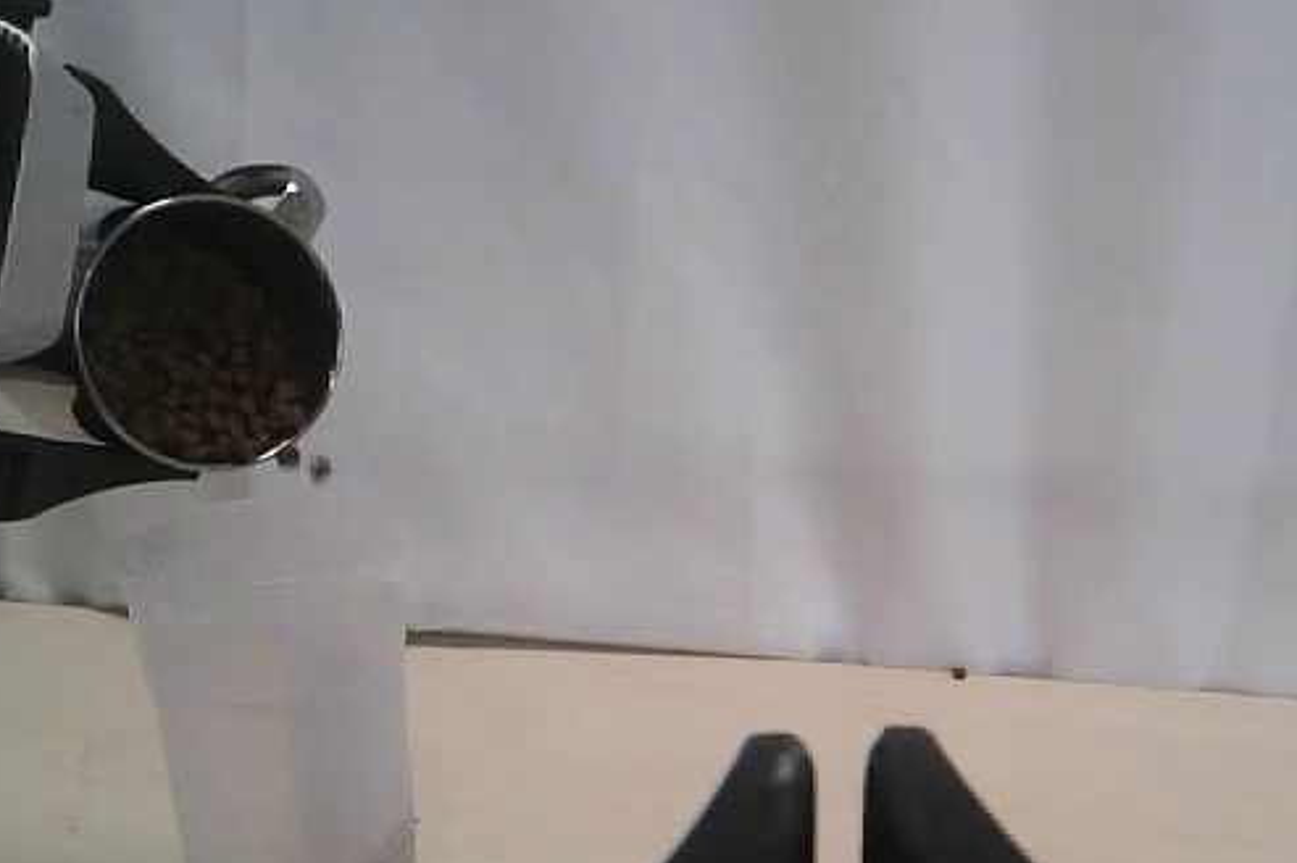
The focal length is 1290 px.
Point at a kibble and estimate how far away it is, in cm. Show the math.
Position in the image: (195, 356)
Endpoints: (106, 404), (266, 302)
Apparent size = √((266 - 106)² + (404 - 302)²) = 190 px
Actual size ≈ 4.6 cm
Distance = focal length × actual size / apparent size = 1290 × 4.6 / 190 = 31.2 cm
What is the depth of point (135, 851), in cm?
54.9
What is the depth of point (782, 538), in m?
0.717
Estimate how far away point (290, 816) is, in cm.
41.5
